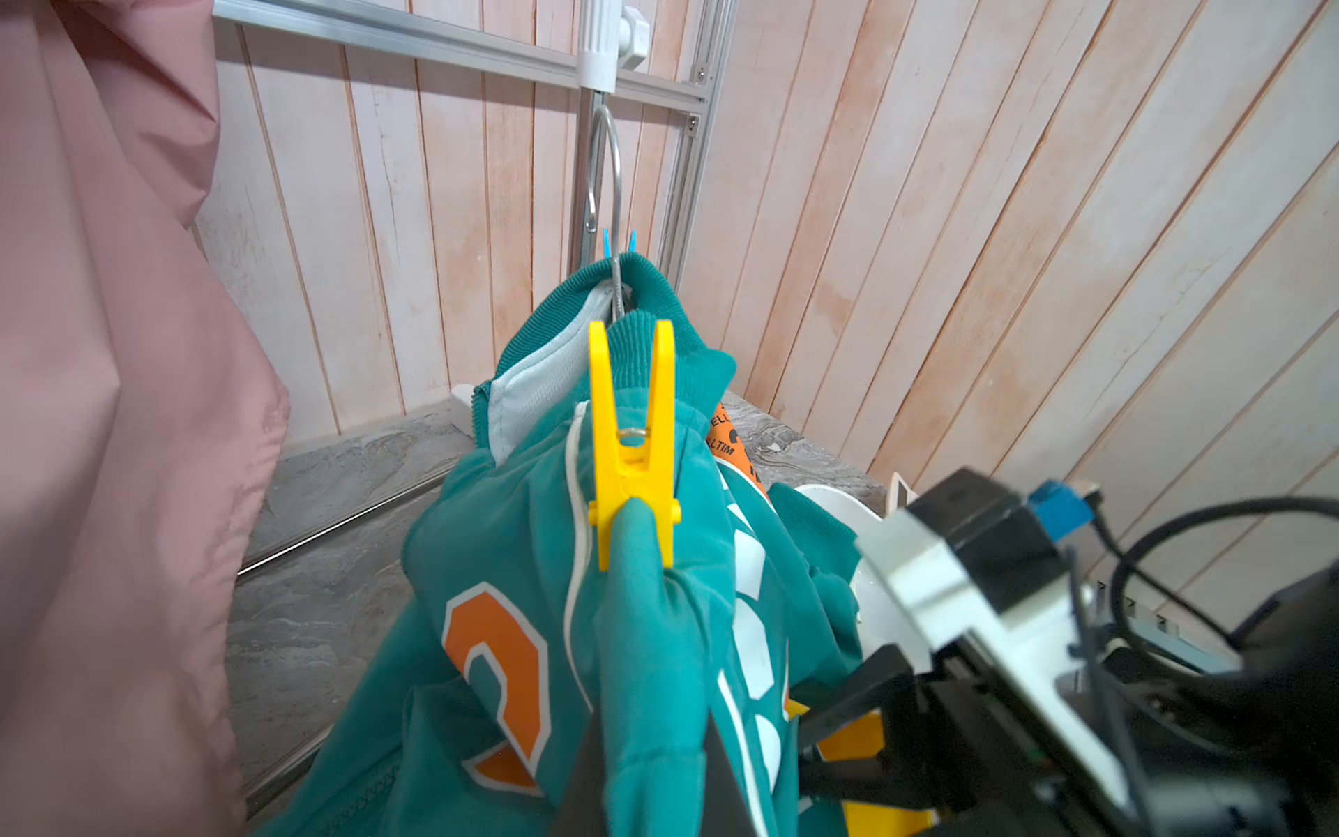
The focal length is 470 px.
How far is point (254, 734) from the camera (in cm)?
29.9
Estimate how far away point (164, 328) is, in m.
0.246
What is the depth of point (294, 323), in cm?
47.4
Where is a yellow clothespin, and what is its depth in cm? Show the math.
Location: (634, 472)
Endpoints: (593, 446), (673, 445)
Size in the image = sqrt((673 - 593)^2 + (446 - 445)^2) = 80 px
Physical size ≈ 1.7 cm
Distance from the camera = focal length * physical size / size in the image = 470 * 1.7 / 80 = 10.0 cm
